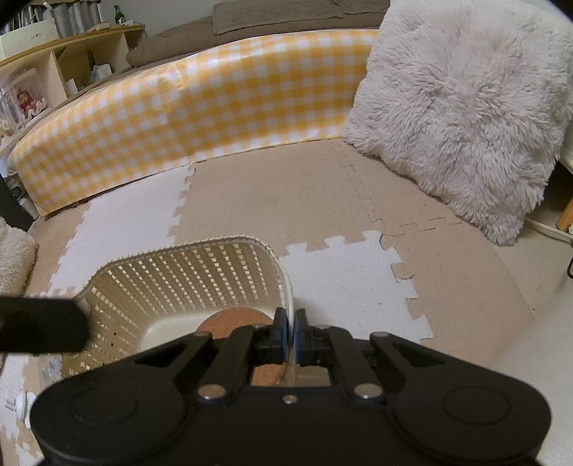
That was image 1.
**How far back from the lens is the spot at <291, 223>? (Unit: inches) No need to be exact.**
14 inches.

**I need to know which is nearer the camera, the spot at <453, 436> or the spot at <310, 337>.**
That would be the spot at <453, 436>.

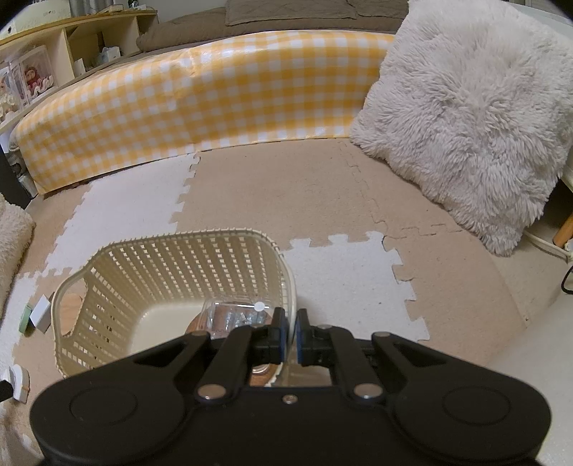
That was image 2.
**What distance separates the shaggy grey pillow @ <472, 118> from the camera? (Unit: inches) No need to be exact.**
Roughly 10 inches.

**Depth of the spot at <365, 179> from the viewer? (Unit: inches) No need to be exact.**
16 inches, roughly.

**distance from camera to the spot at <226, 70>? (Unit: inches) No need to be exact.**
About 15 inches from the camera.

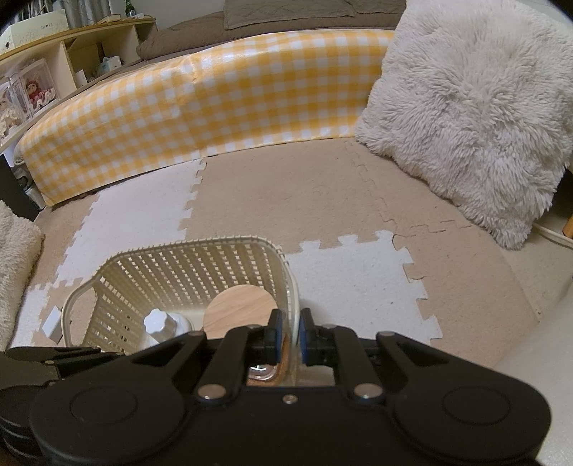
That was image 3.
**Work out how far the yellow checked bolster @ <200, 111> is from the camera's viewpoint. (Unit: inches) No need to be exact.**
The camera is 17 inches from the yellow checked bolster @ <200, 111>.

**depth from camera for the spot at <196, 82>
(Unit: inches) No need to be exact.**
Close to 15 inches.

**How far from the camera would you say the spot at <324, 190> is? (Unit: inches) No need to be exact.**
Around 16 inches.

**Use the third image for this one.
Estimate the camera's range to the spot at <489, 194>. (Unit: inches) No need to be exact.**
Looks like 11 inches.

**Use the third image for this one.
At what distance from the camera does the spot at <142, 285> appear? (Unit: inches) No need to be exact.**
The camera is 10 inches from the spot at <142, 285>.

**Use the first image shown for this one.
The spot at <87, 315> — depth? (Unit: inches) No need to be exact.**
Roughly 7 inches.

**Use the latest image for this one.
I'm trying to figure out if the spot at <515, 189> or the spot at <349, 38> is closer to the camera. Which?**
Looks like the spot at <515, 189>.

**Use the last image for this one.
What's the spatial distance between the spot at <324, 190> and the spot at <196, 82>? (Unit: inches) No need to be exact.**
roughly 12 inches

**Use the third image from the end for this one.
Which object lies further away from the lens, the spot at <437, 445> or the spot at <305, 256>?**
That's the spot at <305, 256>.

